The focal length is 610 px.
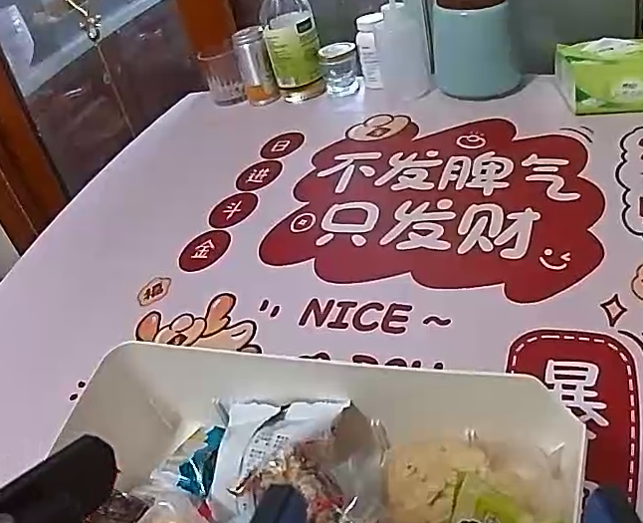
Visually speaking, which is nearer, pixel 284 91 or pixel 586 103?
pixel 586 103

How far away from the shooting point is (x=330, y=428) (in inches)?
13.64

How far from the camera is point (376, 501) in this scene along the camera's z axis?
32.1 cm

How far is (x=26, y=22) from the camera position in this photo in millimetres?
1478

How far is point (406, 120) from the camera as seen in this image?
2.431 feet

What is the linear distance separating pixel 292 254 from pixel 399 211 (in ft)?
0.370

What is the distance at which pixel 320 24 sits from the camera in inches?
34.78

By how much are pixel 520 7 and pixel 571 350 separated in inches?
21.92

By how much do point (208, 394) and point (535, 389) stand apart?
22.5 cm

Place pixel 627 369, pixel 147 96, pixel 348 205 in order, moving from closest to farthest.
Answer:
pixel 627 369 < pixel 348 205 < pixel 147 96

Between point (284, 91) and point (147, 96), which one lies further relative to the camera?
point (147, 96)

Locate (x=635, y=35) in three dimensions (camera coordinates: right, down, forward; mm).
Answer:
(411, -326, 715)

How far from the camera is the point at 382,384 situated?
1.129 feet

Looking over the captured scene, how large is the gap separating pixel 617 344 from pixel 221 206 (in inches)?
17.81

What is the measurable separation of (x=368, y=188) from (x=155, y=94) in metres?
0.689

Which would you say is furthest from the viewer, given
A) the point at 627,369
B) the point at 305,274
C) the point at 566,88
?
the point at 566,88

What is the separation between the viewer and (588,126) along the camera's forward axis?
0.642 metres

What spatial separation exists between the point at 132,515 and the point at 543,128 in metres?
0.576

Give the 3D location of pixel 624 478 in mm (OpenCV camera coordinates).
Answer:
(184, 132, 323)

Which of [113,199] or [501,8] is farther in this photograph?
[113,199]

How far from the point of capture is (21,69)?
4.780 ft

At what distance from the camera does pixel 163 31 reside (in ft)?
3.408

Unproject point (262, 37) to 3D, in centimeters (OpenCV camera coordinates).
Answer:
(-9.4, -31.8, 82.6)
